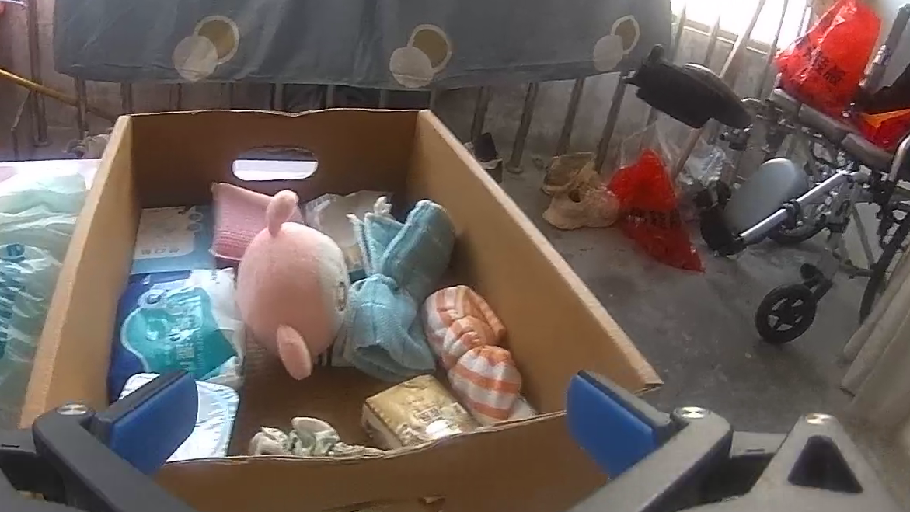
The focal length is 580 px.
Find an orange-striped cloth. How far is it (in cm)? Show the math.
Position in the image: (464, 331)
Edges: (445, 368), (501, 340)
Apparent span = √((501 - 445)² + (368 - 340)²) = 63 px
Physical span ≈ 4.3 cm
Depth = focal length · physical span / apparent span = 580 · 4.3 / 63 = 39.6 cm
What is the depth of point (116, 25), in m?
1.360
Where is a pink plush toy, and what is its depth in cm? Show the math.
Position in the image: (291, 272)
Edges: (251, 241), (337, 330)
Apparent span = √((337 - 251)² + (330 - 241)²) = 124 px
Physical span ≈ 8.1 cm
Depth = focal length · physical span / apparent span = 580 · 8.1 / 124 = 37.9 cm
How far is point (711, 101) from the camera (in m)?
1.139
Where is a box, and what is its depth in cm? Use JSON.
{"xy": [503, 478], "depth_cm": 24.8}
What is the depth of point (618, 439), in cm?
9.9
